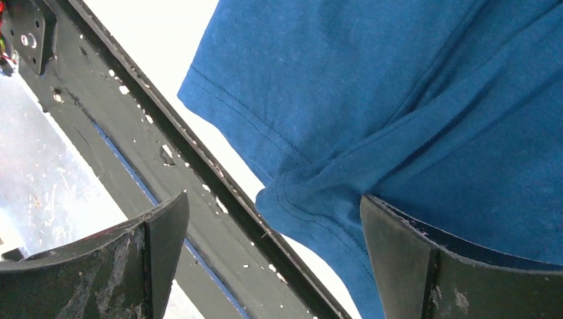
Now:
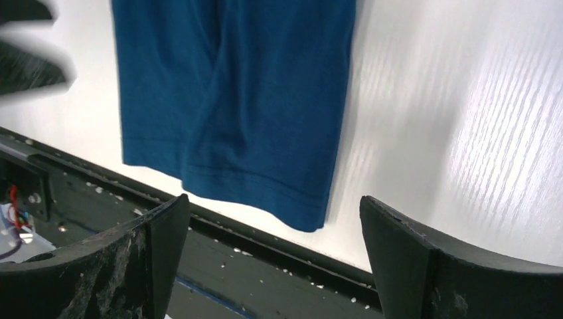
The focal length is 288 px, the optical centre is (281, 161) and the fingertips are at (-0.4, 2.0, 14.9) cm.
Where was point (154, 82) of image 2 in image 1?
[285, 27]
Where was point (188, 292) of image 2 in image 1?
[192, 263]
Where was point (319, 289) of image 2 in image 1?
out of view
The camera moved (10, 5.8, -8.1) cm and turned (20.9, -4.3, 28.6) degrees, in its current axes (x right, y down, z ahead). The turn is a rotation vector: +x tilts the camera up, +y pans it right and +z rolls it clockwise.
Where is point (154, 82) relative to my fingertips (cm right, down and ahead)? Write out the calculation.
Same point in image 1: (285, 27)
Lens distortion: small
Corrected for the turn = (285, 27) rotated by (-20.9, 4.3, -28.6) degrees = (270, 145)
Shift in x = 270 - 154 = 116 px
Pixels from centre = 270 - 281 = -11 px
Depth = (focal length * move right - pixels from centre * move ahead) / shift = (288 * 10 - (-11) * (-8.1)) / 116 = (2880 - 89.1) / 116 = 2790.9 / 116 = 24.1 cm
Right of the camera ≈ -10.8 cm
Down from the camera ≈ -6.7 cm
Offset = (right, down, depth) - fingertips = (-10.8, -6.7, 24.1) - (-0.4, 2.0, 14.9) = (-10.4, -8.7, 9.2) cm
Between the fingers? no
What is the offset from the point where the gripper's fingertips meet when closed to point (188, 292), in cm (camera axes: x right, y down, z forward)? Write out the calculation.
Same point in image 1: (192, 263)
Lens distortion: small
Corrected for the turn = (192, 263) rotated by (-20.9, 4.3, -28.6) degrees = (298, 435)
Shift in y = 435 - 292 = 143 px
Pixels from centre = 435 - 161 = 274 px
Depth = (focal length * move down - pixels from centre * move ahead) / shift = (288 * 5.8 - 274 * (-8.1)) / 143 = (1670.4 - (-2219.4)) / 143 = 3889.8 / 143 = 27.2 cm
Right of the camera ≈ -8.9 cm
Down from the camera ≈ 12.5 cm
Offset = (right, down, depth) - fingertips = (-8.9, 12.5, 27.2) - (-0.4, 2.0, 14.9) = (-8.5, 10.5, 12.3) cm
Between the fingers? no
